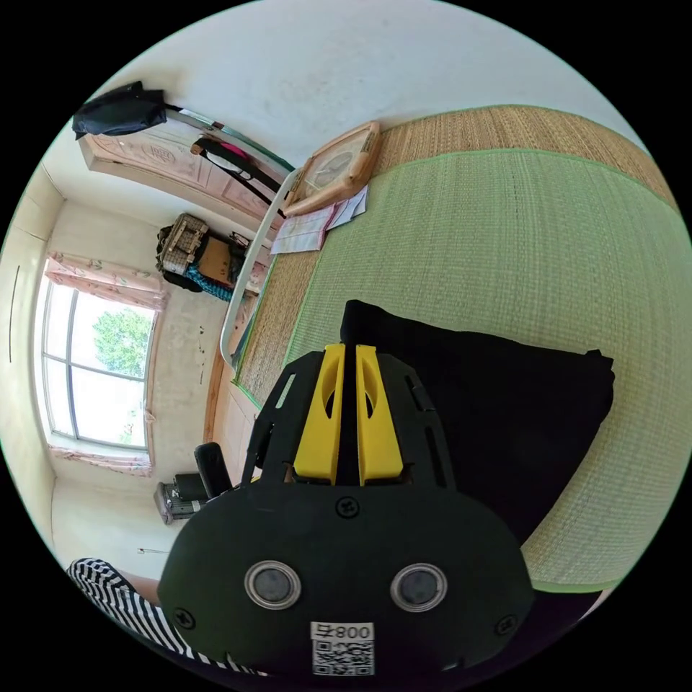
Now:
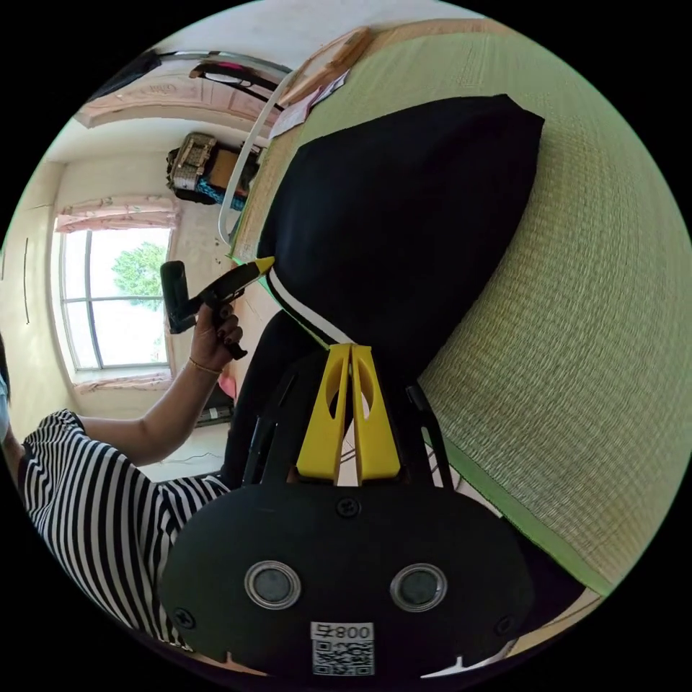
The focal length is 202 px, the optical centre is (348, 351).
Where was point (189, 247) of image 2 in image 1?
[174, 332]
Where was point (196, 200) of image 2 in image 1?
[183, 286]
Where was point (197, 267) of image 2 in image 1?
[181, 353]
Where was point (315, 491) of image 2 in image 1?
on the gripper
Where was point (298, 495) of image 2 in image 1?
on the gripper
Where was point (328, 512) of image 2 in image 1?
on the gripper
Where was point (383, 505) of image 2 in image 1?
on the gripper
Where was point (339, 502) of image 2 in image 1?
on the gripper
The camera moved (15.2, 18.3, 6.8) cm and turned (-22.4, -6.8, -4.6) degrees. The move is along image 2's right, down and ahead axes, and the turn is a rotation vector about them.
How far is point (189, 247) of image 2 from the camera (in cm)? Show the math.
In image 1: (174, 332)
Lens distortion: too large to triangulate
Depth ≈ 238.8 cm
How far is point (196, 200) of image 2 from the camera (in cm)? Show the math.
In image 1: (183, 286)
Lens distortion: too large to triangulate
Depth ≈ 186.5 cm
